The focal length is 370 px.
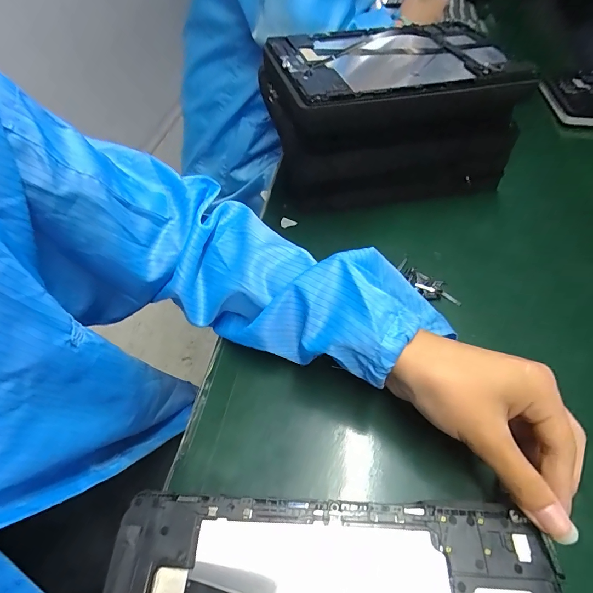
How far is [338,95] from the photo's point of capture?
318 mm

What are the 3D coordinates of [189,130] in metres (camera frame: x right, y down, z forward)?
(-0.232, -0.359, 0.796)

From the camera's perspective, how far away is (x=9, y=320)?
203 millimetres

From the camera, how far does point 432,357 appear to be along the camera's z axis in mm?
227

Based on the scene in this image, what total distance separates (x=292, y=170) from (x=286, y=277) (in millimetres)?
188

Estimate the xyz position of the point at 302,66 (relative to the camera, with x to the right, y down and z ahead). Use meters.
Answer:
(0.006, -0.221, 0.352)

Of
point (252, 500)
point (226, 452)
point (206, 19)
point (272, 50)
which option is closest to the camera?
point (252, 500)

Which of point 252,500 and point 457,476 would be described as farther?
point 457,476

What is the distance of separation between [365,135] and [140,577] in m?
0.379

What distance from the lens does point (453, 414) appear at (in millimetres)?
219

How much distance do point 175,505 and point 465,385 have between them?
18.5cm

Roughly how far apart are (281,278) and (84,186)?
0.485 ft

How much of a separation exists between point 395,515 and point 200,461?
13.2cm

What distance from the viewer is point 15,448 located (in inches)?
8.73

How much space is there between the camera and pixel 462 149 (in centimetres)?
38.7

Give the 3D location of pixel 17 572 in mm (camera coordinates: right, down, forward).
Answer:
(-174, 173, 229)

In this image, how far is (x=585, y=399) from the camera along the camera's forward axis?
1.008ft

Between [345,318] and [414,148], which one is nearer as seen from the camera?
[345,318]

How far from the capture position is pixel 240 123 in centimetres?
71.1

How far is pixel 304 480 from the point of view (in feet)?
0.812

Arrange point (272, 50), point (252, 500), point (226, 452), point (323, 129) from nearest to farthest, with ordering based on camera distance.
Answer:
point (252, 500) < point (226, 452) < point (323, 129) < point (272, 50)

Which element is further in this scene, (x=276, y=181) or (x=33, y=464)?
(x=276, y=181)

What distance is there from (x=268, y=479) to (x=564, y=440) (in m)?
0.182
